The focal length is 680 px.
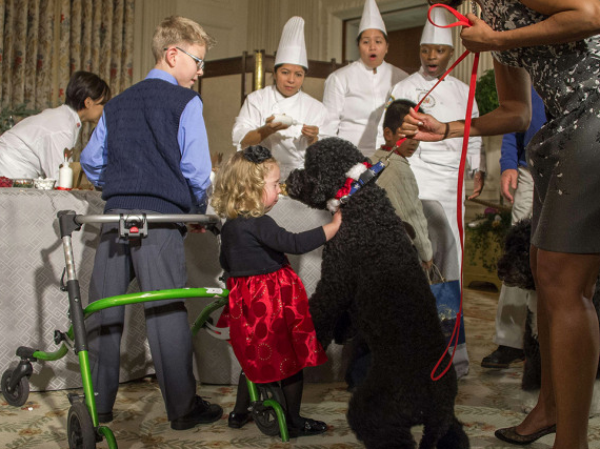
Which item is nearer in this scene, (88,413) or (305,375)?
(88,413)

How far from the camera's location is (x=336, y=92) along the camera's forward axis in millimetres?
4157

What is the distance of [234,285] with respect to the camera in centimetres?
218

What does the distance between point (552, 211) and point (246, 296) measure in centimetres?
102

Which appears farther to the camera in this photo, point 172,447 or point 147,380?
point 147,380

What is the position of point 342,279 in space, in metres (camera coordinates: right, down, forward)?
(0.12, 0.16, 2.00)

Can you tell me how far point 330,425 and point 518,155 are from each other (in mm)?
1685

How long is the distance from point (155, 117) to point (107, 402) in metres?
0.93

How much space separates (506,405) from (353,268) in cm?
96

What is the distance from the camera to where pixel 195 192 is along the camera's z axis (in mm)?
2321

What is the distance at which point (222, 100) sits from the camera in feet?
19.6

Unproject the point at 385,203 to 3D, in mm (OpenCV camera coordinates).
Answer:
(250, -62, 1984)

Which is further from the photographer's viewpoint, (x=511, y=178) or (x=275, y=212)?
(x=511, y=178)

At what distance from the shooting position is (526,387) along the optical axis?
2350 millimetres

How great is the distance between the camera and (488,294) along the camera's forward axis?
5478mm

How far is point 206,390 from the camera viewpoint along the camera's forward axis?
273 centimetres

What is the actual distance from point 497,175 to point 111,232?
14.8ft

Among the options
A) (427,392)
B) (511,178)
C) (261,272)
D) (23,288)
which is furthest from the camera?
(511,178)

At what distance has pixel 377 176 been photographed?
78.1 inches

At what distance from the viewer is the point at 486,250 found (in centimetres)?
564

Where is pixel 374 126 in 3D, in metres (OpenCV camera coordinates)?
(0.46, -0.61, 4.21)

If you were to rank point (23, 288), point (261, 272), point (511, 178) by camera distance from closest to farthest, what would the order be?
point (261, 272)
point (23, 288)
point (511, 178)

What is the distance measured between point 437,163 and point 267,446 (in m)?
1.73
